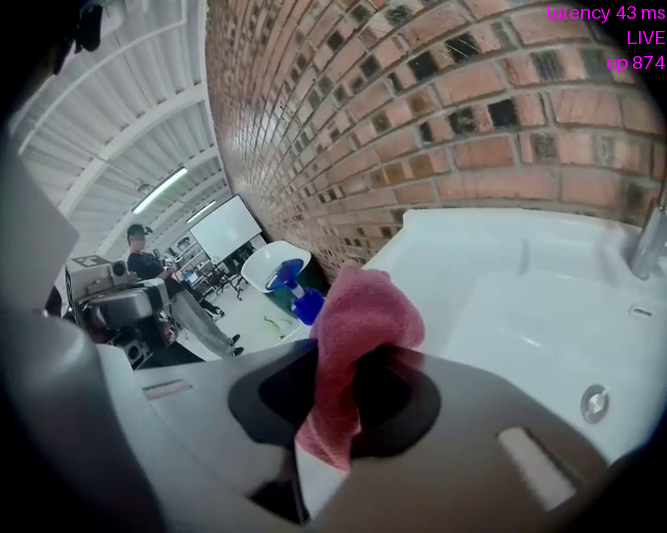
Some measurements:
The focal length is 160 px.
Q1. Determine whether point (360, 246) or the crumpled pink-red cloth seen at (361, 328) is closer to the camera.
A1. crumpled pink-red cloth seen at (361, 328)

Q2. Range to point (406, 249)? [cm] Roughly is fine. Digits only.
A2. 34

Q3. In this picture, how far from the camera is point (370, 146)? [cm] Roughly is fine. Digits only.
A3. 35

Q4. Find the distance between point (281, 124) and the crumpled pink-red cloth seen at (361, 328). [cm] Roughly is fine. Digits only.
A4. 81

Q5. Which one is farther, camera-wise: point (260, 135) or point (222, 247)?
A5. point (222, 247)

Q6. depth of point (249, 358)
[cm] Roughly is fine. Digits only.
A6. 7

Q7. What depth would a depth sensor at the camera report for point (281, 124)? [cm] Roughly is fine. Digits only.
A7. 52

